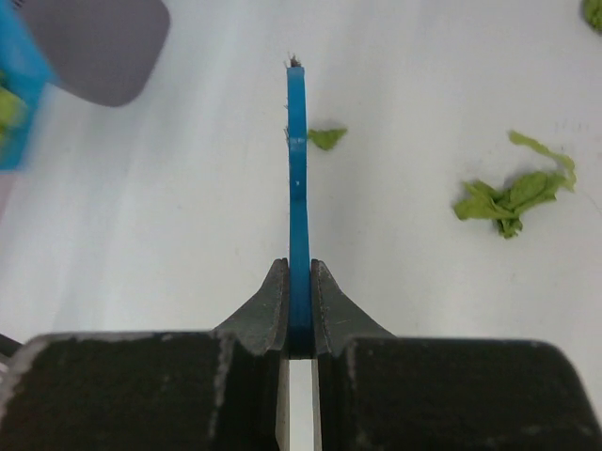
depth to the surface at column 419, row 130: 448 mm
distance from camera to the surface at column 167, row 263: 525 mm
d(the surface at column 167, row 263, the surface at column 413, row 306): 339 mm
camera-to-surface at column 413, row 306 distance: 418 mm
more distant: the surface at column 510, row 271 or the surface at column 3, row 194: the surface at column 3, row 194
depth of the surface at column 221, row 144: 530 mm
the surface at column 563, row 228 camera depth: 386 mm
